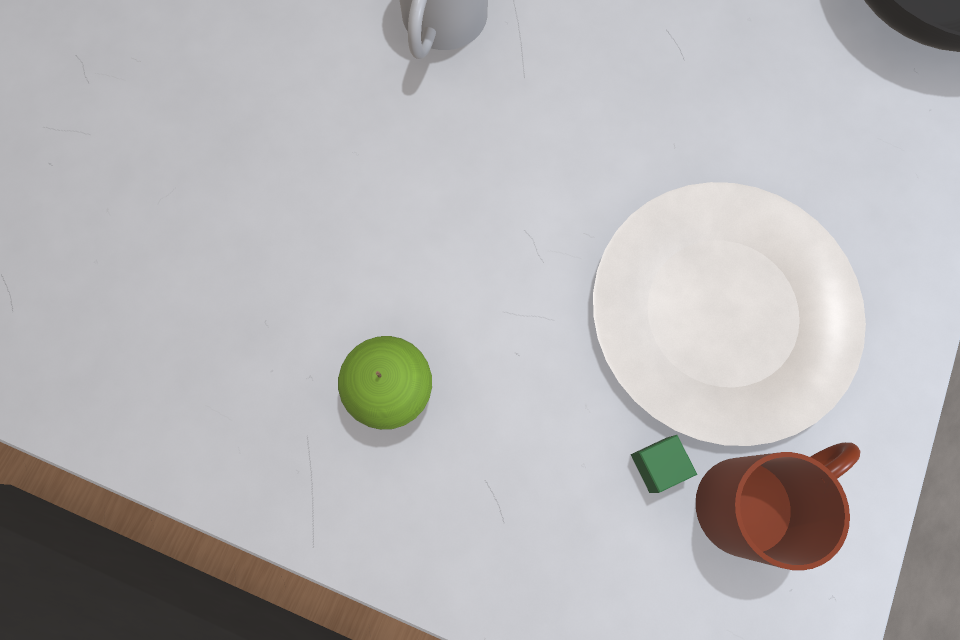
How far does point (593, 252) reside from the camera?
53.7 cm

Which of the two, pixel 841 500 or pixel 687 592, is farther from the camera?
pixel 687 592

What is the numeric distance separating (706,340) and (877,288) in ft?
0.463

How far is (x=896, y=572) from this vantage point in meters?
0.483

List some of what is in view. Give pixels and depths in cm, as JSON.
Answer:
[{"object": "block", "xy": [663, 464], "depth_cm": 47.1}, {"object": "mug", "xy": [778, 506], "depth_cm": 48.9}]

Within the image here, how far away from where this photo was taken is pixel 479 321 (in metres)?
0.523

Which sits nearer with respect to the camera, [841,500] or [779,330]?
[841,500]

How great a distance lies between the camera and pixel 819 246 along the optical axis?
0.524 m

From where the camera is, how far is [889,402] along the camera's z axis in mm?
511

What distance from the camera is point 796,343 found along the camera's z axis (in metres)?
0.516

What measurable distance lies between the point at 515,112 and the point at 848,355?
0.312 meters

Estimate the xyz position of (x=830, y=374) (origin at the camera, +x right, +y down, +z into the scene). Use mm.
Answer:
(252, 39, 502)

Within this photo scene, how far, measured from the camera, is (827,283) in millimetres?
520

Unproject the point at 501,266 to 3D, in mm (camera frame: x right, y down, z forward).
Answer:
(16, -41, 533)

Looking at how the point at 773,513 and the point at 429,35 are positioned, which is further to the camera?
the point at 429,35

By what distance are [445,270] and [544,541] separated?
0.210 meters

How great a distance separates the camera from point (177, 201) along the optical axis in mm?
544

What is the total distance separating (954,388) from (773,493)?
2.088 feet
